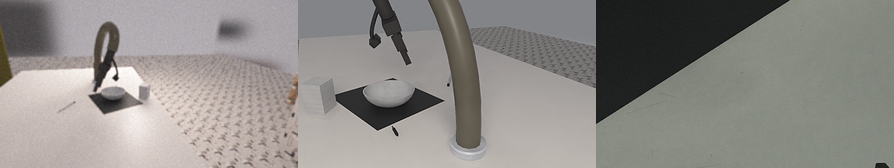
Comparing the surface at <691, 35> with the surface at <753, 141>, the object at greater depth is the surface at <753, 141>.
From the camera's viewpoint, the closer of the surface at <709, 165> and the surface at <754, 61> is the surface at <754, 61>.
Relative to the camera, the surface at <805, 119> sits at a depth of 25.8 centimetres.
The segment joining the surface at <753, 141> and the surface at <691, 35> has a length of 12.3 centimetres.
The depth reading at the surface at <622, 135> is 23.2 centimetres.
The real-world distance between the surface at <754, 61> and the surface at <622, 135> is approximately 12.5 centimetres.
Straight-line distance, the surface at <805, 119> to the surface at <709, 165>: 10.3 centimetres.
